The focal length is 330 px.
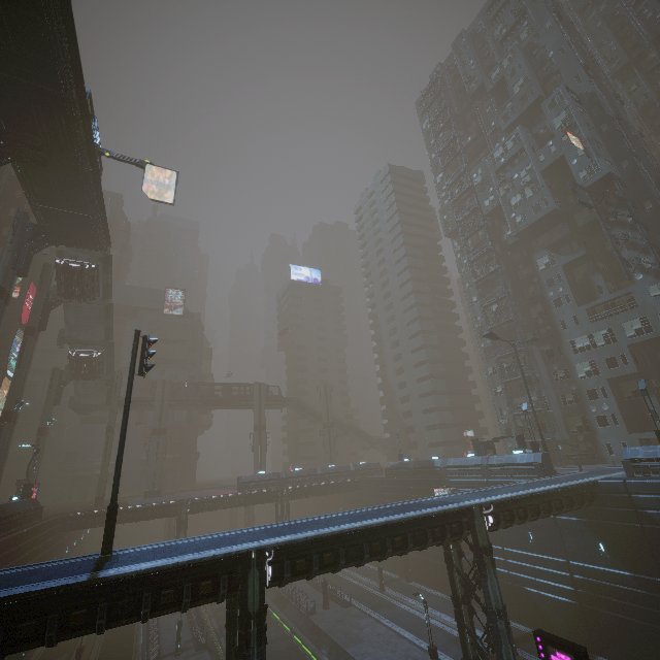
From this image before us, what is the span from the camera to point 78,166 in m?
26.0

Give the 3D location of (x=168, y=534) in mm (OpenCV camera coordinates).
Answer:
(-27739, 35183, 56719)

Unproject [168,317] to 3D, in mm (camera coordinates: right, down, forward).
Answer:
(-36466, -2913, 74562)

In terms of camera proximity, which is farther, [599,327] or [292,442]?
[292,442]

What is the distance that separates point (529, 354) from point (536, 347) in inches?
58.0

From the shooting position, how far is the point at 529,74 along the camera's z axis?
48.0 metres

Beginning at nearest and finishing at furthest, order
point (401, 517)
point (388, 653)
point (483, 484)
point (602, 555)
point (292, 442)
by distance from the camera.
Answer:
point (401, 517) → point (602, 555) → point (388, 653) → point (483, 484) → point (292, 442)

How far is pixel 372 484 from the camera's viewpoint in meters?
51.1

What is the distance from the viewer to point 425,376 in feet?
209

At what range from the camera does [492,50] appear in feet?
185

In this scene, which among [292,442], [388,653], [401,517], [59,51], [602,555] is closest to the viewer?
[401,517]

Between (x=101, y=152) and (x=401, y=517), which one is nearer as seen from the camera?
(x=401, y=517)

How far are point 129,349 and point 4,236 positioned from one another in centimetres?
3465

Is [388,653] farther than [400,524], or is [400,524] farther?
[388,653]

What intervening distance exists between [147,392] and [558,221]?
3007 inches

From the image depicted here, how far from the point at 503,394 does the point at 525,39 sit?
5407 centimetres

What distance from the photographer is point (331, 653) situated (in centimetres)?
2911

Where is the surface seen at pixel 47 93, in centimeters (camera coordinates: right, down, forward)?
(-1795, -1506, 2100)

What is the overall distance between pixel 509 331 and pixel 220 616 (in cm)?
5233

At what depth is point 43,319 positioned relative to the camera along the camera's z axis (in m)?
37.3

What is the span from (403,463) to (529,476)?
18359 mm

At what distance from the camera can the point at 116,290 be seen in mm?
73625

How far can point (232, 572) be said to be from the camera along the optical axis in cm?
1372
